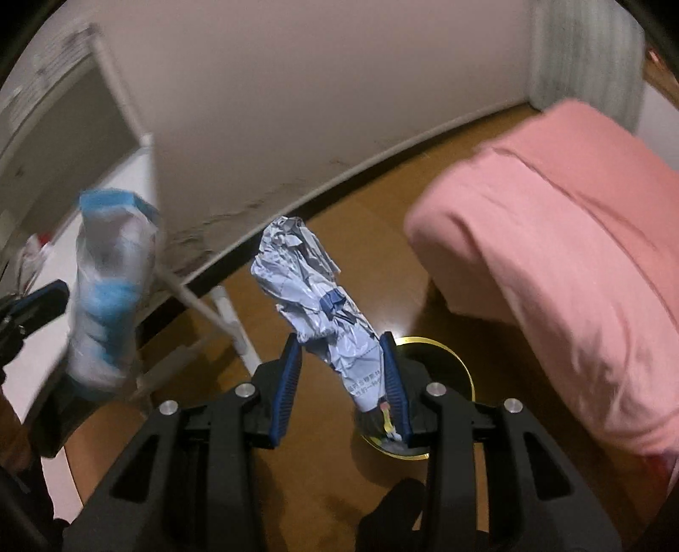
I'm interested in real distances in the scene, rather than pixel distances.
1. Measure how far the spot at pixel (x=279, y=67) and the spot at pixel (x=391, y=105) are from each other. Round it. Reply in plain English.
The distance separating the spot at pixel (x=279, y=67) and the spot at pixel (x=391, y=105) is roughly 56 cm.
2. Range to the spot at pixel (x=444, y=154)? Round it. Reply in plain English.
From where the picture was taken, the spot at pixel (x=444, y=154) is about 125 cm away.
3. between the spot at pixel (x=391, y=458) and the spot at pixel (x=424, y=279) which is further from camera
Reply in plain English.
Between the spot at pixel (x=391, y=458) and the spot at pixel (x=424, y=279), the greater distance from the camera belongs to the spot at pixel (x=424, y=279).
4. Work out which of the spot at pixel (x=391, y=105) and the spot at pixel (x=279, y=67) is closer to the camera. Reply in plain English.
Of the two, the spot at pixel (x=391, y=105) and the spot at pixel (x=279, y=67), the one nearest the camera is the spot at pixel (x=279, y=67).
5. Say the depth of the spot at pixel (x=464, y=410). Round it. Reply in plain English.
The camera sees the spot at pixel (x=464, y=410) at a depth of 7 cm.
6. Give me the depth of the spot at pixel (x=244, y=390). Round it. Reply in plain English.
From the lens, the spot at pixel (x=244, y=390) is about 8 cm away.
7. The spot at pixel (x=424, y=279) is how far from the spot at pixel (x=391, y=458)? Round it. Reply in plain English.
Measured in 3D, the distance from the spot at pixel (x=391, y=458) to the spot at pixel (x=424, y=279) is 58 cm.
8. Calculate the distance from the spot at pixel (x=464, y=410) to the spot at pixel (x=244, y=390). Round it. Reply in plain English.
The distance from the spot at pixel (x=464, y=410) to the spot at pixel (x=244, y=390) is 7 cm.
